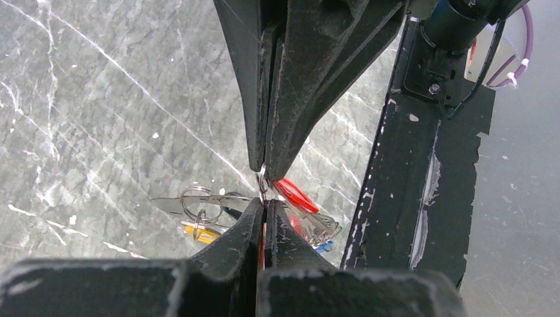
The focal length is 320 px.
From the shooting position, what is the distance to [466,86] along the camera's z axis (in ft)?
1.292

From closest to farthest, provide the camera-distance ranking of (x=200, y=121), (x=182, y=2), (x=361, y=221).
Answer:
(x=361, y=221), (x=200, y=121), (x=182, y=2)

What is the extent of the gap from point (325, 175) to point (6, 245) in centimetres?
30.8

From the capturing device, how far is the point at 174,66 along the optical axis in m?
0.376

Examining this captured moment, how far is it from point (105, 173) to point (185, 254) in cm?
11.7

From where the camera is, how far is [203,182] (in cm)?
32.7

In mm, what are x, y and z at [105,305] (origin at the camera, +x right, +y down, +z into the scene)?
(-17, 14, 31)

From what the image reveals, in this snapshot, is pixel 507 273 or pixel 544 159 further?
pixel 544 159

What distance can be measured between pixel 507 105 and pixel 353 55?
0.378m

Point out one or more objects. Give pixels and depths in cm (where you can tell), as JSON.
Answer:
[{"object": "red-headed key", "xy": [295, 195]}, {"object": "flat silver plate", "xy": [179, 203], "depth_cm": 31.6}]

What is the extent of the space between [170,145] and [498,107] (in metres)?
0.385

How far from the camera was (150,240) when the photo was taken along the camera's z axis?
30.2cm

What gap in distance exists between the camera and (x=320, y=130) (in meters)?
0.360

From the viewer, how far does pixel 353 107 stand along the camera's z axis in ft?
1.228

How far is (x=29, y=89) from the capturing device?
0.350 m

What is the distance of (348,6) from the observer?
0.228ft

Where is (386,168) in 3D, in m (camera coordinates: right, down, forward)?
(0.115, 0.011, 0.347)

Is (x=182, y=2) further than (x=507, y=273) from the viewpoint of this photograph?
Yes
